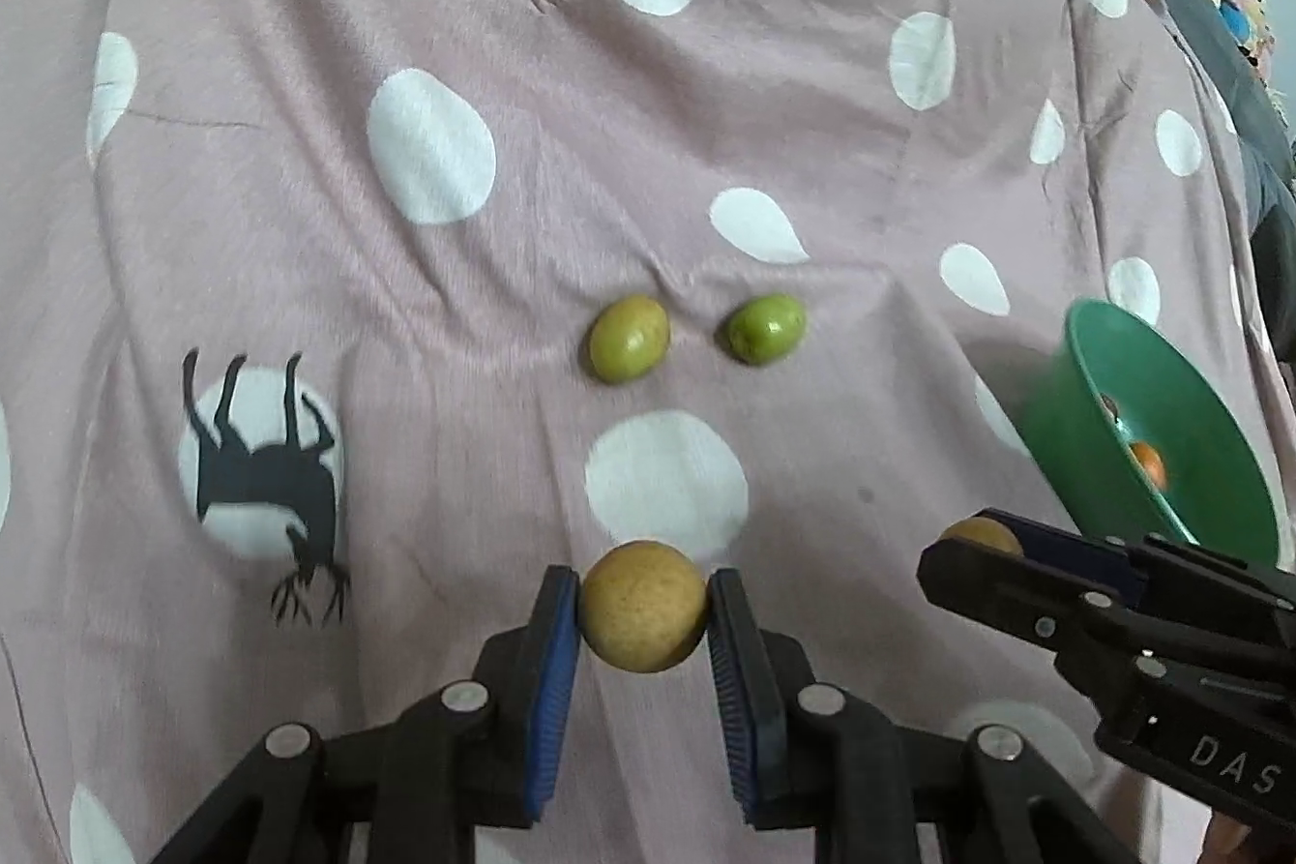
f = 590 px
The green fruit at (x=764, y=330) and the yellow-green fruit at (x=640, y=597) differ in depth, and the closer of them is the yellow-green fruit.
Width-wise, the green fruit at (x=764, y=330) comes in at 3.1 cm.
